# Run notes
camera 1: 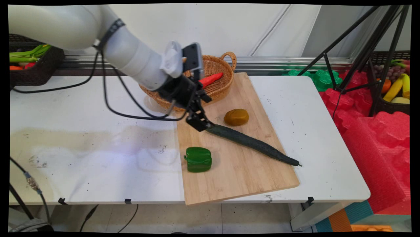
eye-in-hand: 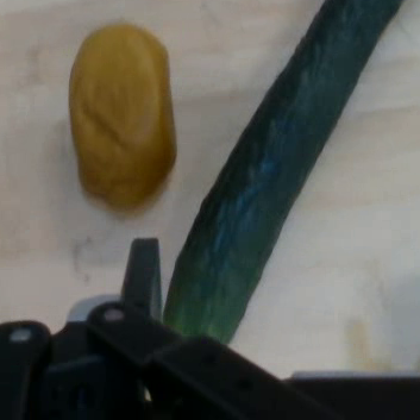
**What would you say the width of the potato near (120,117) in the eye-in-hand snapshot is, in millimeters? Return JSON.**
{"result_mm": 49}

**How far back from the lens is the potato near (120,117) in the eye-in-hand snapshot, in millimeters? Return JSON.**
{"result_mm": 336}

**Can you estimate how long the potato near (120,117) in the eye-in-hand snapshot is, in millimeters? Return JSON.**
{"result_mm": 92}

